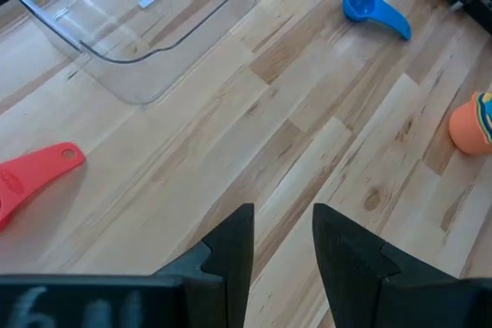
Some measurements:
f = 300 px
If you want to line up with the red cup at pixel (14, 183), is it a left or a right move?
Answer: Pretty sure it's left.
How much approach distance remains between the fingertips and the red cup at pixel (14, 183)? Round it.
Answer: About 15 cm.
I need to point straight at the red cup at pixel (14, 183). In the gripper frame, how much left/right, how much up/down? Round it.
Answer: You'd move 23 cm to the left and 5 cm down.
